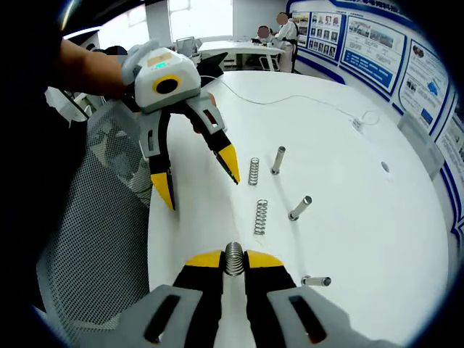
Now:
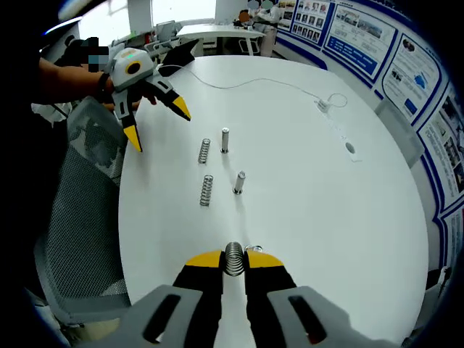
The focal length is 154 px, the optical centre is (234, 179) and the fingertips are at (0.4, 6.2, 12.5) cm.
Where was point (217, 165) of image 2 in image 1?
[269, 188]
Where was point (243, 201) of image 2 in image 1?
[300, 229]
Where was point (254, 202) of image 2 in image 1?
[311, 229]
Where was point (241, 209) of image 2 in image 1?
[298, 238]
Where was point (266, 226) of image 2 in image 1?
[322, 254]
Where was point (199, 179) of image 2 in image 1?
[250, 203]
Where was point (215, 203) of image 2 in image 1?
[270, 231]
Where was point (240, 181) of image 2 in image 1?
[302, 207]
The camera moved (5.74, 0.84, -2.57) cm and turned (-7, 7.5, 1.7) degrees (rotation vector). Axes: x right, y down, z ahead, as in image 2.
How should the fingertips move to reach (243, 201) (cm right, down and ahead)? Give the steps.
Match in image 1: (300, 229)
Lens distortion: too large to triangulate
Estimated depth ~ 25.6 cm
Right of the camera = (x - centre x) * depth / focal length = (243 - 234) * 25.6 / 154 = 1.5 cm
Down from the camera = (y - centre y) * depth / focal length = (201 - 179) * 25.6 / 154 = 3.7 cm
From the fingertips = (right, down, depth) - fingertips = (1.5, 3.7, 25.6) - (0.4, 6.2, 12.5) = (1.1, -2.5, 13.1) cm
Between the fingers? no
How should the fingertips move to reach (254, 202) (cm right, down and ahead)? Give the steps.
Match in image 1: (311, 229)
Lens distortion: too large to triangulate
Estimated depth ~ 25.7 cm
Right of the camera = (x - centre x) * depth / focal length = (254 - 234) * 25.7 / 154 = 3.3 cm
Down from the camera = (y - centre y) * depth / focal length = (202 - 179) * 25.7 / 154 = 3.8 cm
From the fingertips = (right, down, depth) - fingertips = (3.3, 3.8, 25.7) - (0.4, 6.2, 12.5) = (2.9, -2.4, 13.2) cm
Between the fingers? no
